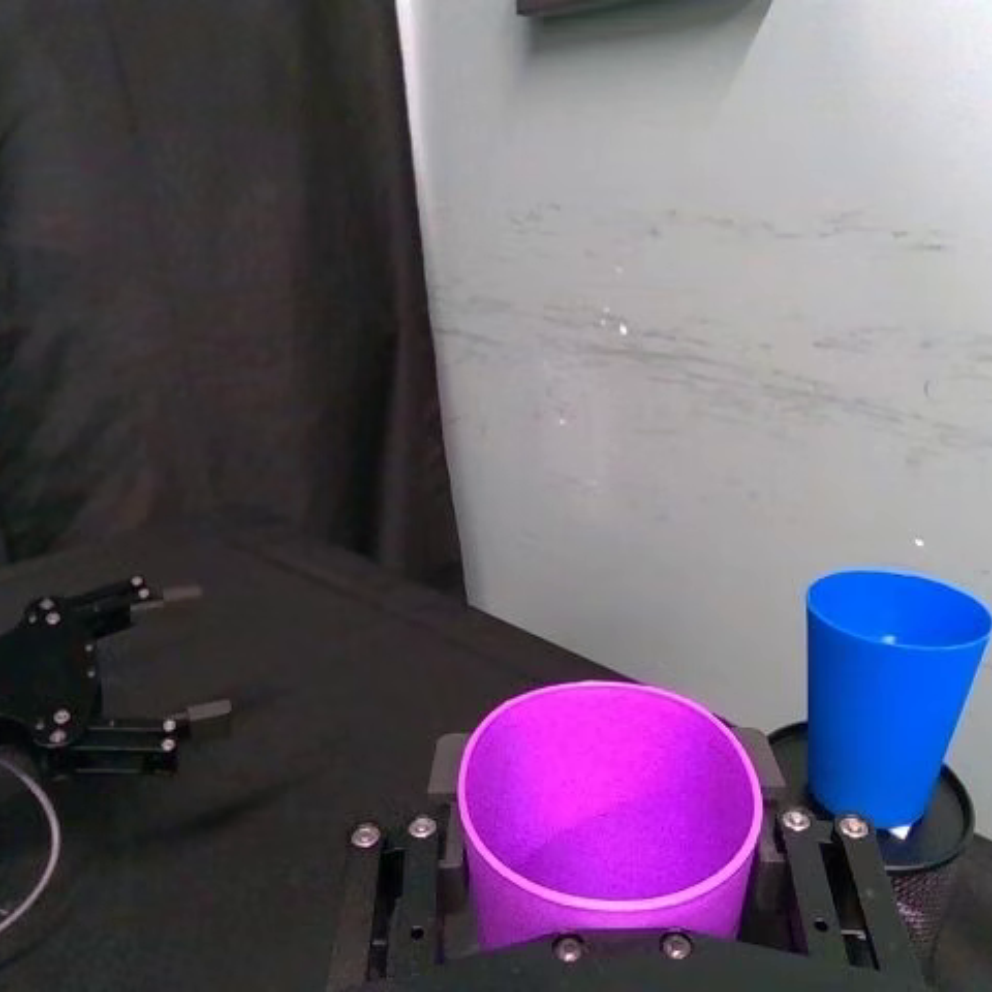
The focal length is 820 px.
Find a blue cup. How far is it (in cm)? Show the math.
Position in the image: (893, 693)
Edge pixels: (807, 669), (957, 726)
Span in the image = sqrt((957 - 807)^2 + (726 - 669)^2) = 160 px
True span: about 5.4 cm
Distance = focal length * true span / span in the image = 820 * 5.4 / 160 = 27.7 cm
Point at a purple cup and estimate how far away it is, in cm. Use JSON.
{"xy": [606, 817], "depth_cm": 16.9}
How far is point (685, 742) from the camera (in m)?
0.159
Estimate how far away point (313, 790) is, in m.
0.459
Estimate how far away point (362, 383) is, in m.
0.964
